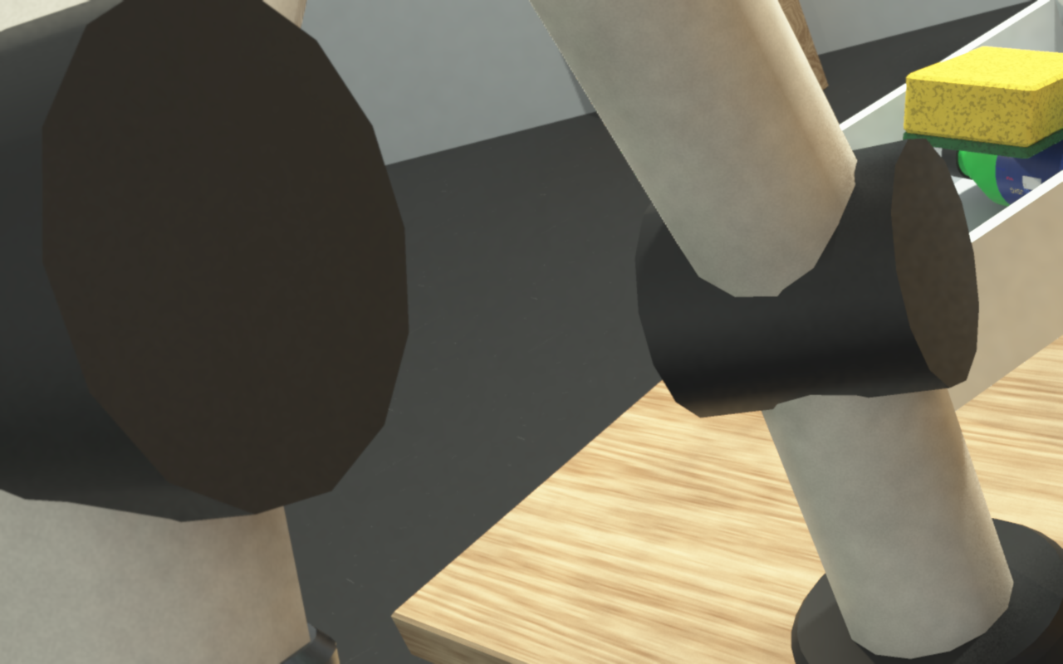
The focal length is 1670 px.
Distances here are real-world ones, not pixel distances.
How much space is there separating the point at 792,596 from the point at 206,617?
511 millimetres

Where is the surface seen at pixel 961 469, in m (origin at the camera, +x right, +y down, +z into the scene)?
(0.156, 0.050, 0.606)

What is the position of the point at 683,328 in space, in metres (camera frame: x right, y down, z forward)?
(0.052, -0.001, 0.575)

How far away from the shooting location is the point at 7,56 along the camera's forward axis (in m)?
0.25

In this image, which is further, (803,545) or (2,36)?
(803,545)

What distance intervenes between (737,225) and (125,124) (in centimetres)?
31.3

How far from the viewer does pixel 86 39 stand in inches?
9.60

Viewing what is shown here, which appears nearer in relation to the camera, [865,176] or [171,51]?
[171,51]

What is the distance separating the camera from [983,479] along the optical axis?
0.77 meters

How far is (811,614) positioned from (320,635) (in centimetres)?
40.6

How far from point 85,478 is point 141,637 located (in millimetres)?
30

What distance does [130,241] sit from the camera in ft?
0.81

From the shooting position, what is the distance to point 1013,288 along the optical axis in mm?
826

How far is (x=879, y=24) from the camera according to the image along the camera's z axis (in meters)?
3.53

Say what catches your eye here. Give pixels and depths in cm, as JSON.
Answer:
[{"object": "sponge", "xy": [988, 102], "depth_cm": 86.7}]

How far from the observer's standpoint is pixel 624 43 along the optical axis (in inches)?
19.29

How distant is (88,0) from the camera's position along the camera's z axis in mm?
279

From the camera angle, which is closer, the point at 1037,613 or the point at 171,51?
the point at 171,51
